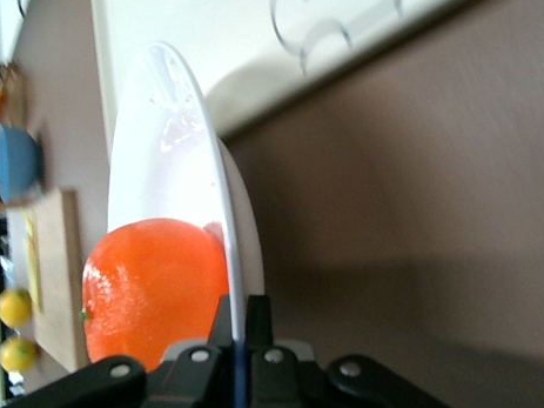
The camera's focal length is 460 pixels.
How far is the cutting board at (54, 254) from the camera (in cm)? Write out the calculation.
Real span ≈ 24.0 cm
Edges: (50, 192), (62, 364)
Span in pixels = √((62 - 50)² + (364 - 192)²) = 172 px
Depth = focal length · real span / span in pixels = 460 · 24.0 / 172 = 64.2 cm
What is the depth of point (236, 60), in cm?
24.8
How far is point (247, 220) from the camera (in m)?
0.157
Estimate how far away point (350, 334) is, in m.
0.192
